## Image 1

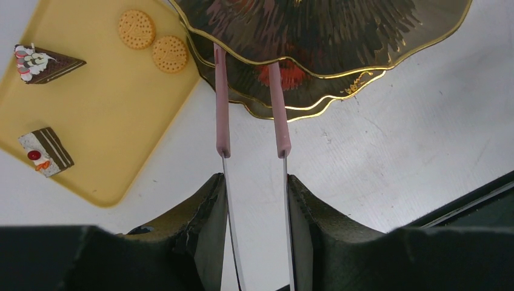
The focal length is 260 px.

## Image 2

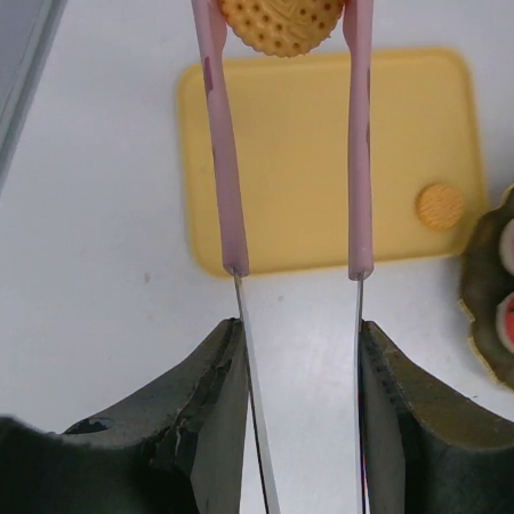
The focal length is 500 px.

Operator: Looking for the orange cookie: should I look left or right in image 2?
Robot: Right
